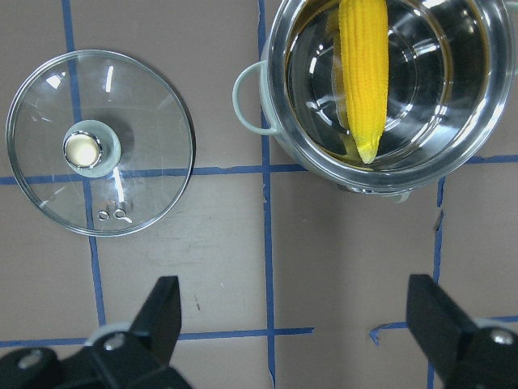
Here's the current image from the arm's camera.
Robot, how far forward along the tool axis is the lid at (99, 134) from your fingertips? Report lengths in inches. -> Looks like 11.8 inches.
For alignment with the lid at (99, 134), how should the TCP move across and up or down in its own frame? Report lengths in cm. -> Move 21.4 centimeters left and 4.7 centimeters up.
